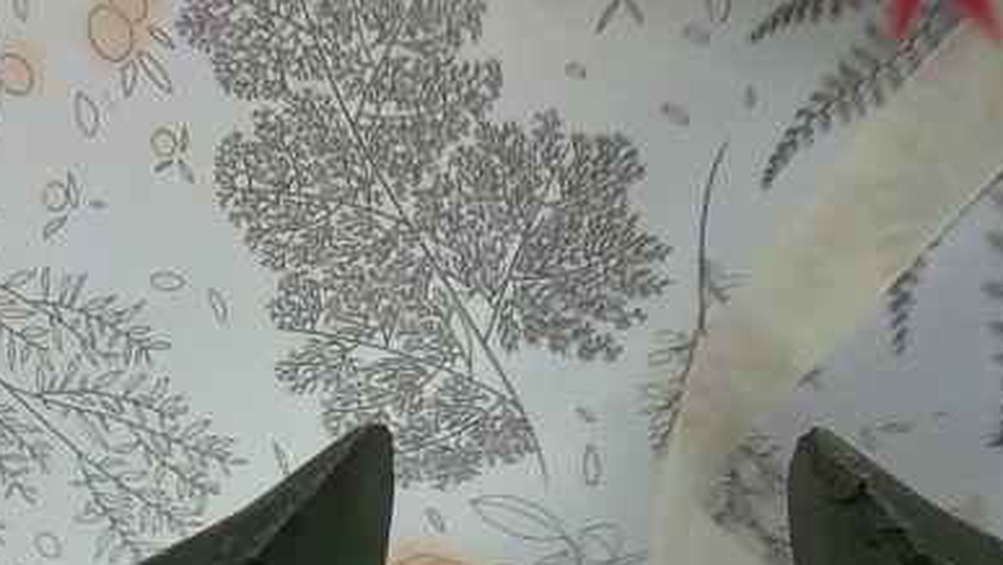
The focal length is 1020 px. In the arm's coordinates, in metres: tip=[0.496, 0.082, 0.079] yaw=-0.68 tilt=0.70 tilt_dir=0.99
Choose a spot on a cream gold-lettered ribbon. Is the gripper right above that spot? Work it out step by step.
Cream gold-lettered ribbon: pixel (978, 107)
Going straight down, the gripper lands at: (614, 360)
Offset right in the image ≈ 0.069 m
Offset up in the image ≈ 0.051 m
Image right, in the arm's axes = (cos(yaw), sin(yaw)) = (cos(-0.68), sin(-0.68)) = (0.778, -0.629)
Image up, in the arm's axes = (-sin(yaw), cos(yaw)) = (0.629, 0.778)
Move = offset right · image right + offset up · image up = 0.069 · (0.778, -0.629) + 0.051 · (0.629, 0.778) = (0.086, -0.004) m
Target = tip + move = (0.496, 0.082) + (0.086, -0.004) = (0.582, 0.078) m
Length of the move = √(0.086² + (-0.004)²) = 0.086 m
Lined up (within 0.02 m)? 0.086 ≥ 0.02, so no
